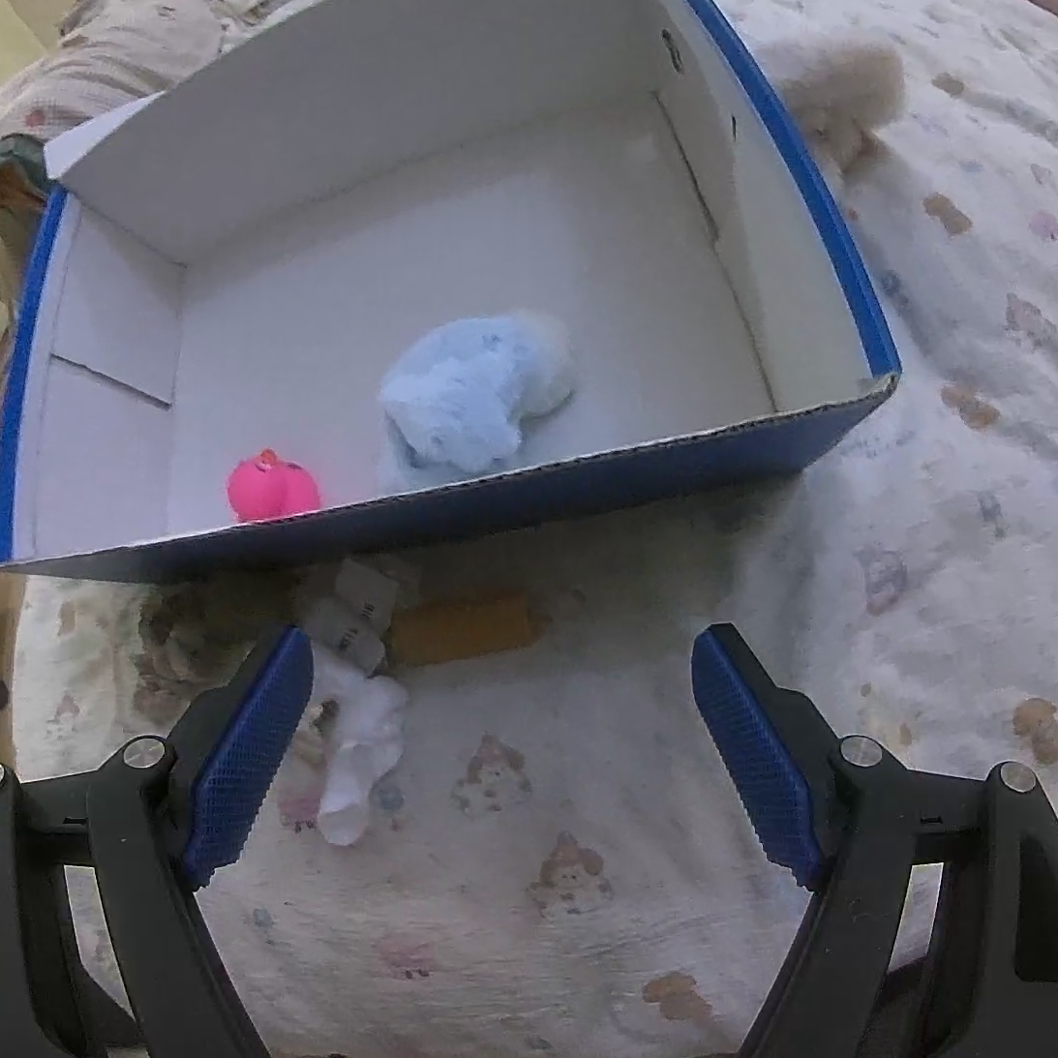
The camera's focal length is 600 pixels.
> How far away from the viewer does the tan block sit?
8.7 in
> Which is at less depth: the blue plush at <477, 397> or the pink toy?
the blue plush
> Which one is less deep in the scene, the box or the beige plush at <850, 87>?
the box
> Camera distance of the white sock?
7.7 in
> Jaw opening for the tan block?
0.9 in
